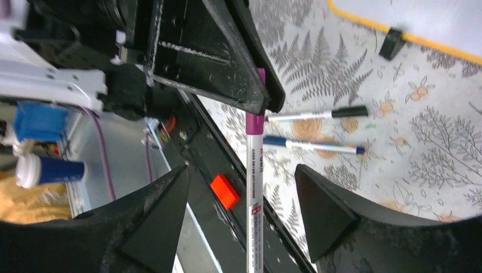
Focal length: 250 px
Input: If you stood facing the lens, would the pen @ 255,120 be on your right compared to the marker @ 358,111?
A. yes
B. no
Output: A.
Input: Suppose the whiteboard @ 440,23 gets bumped leftward in the photo. Does that move it toward the centre?
A. yes
B. no
Output: A.
Input: Is it wrong to say that the pen @ 255,120 sits left of the marker @ 358,111 from the camera's point of view?
A. yes
B. no
Output: B.
